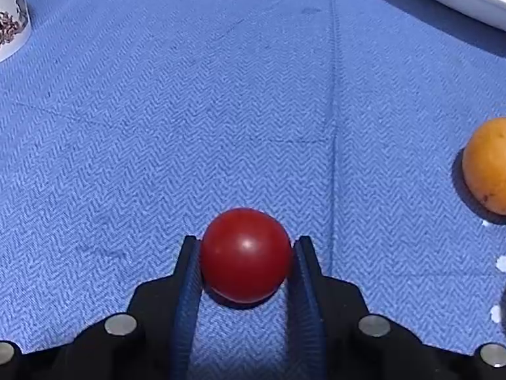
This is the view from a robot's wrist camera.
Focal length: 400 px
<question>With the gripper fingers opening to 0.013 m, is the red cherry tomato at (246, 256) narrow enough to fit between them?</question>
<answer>nope</answer>
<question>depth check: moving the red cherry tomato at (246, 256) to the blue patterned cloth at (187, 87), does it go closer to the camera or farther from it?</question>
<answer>farther</answer>
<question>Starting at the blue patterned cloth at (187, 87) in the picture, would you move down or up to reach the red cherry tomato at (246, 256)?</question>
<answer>down</answer>
